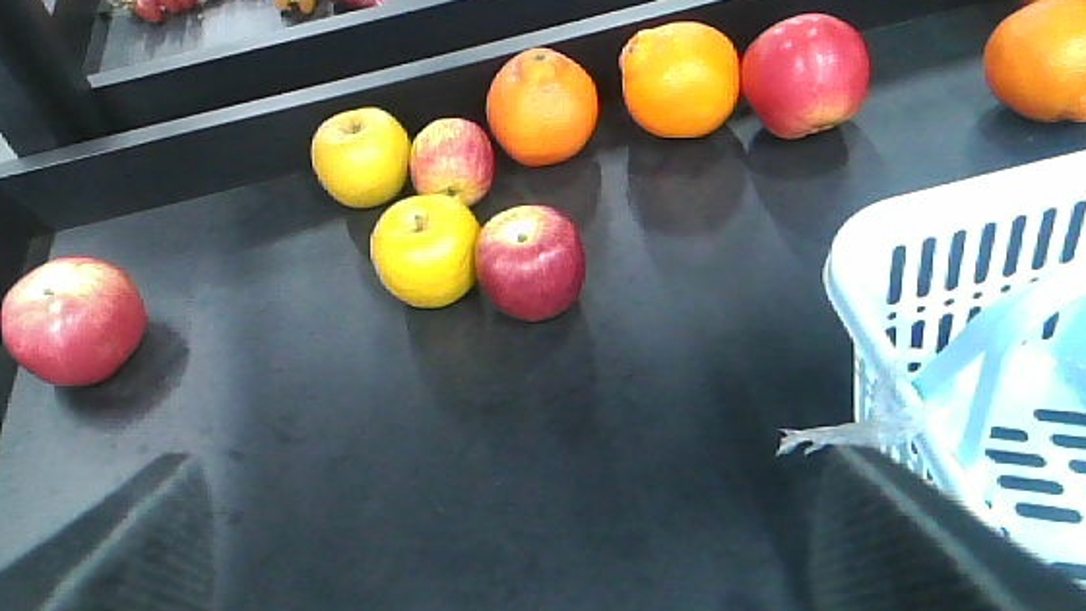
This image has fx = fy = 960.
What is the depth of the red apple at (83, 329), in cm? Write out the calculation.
Real size ≈ 8.8 cm
Opposite edges: (29, 274), (119, 365)
Apparent size = sqrt((119 - 29)^2 + (365 - 274)^2) = 128 px
Depth = focal length * real size / apparent size = 960 * 8.8 / 128 = 66.0 cm
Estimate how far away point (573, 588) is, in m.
0.538
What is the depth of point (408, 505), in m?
0.592
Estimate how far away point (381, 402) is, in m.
0.651
